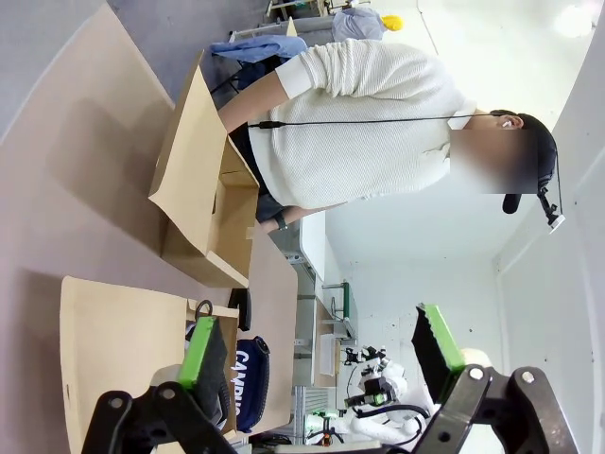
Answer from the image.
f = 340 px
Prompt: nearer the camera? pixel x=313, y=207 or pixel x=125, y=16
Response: Pixel x=313, y=207

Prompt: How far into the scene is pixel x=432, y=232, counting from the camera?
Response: 3.44 m

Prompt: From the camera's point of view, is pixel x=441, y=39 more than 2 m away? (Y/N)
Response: Y

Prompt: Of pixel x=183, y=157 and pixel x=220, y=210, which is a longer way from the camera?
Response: Pixel x=220, y=210

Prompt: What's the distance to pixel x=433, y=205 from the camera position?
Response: 3.12 m

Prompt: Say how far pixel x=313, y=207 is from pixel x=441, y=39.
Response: 2.78 m

